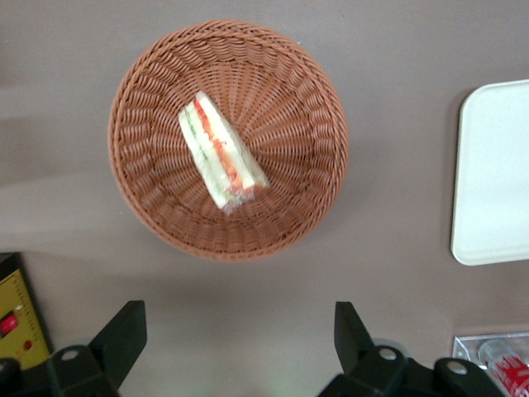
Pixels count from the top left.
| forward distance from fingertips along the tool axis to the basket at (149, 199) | 0.27 m. |
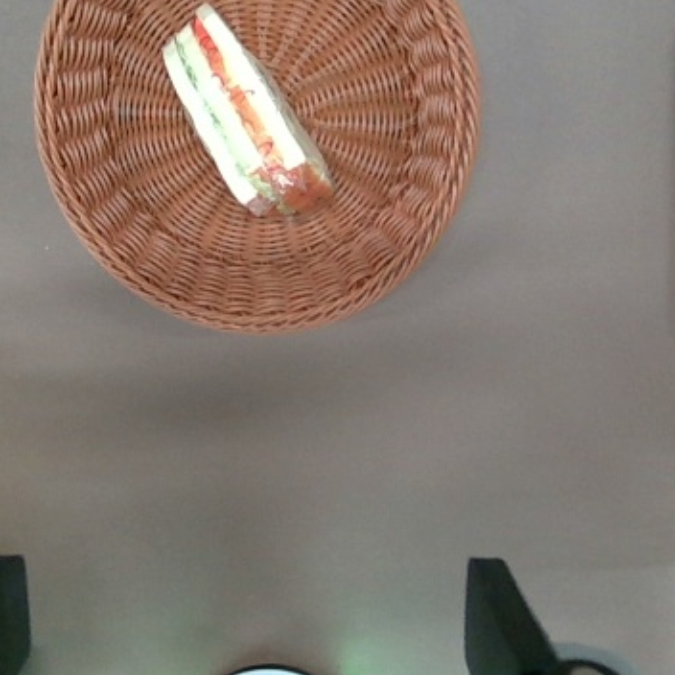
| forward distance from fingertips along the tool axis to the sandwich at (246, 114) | 0.30 m. |
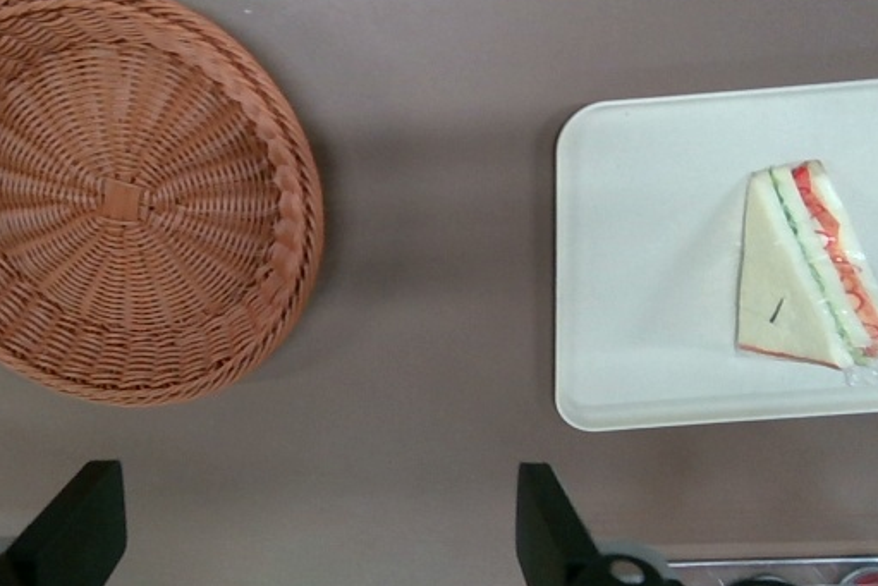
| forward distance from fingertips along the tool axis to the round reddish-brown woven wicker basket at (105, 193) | 0.33 m. |
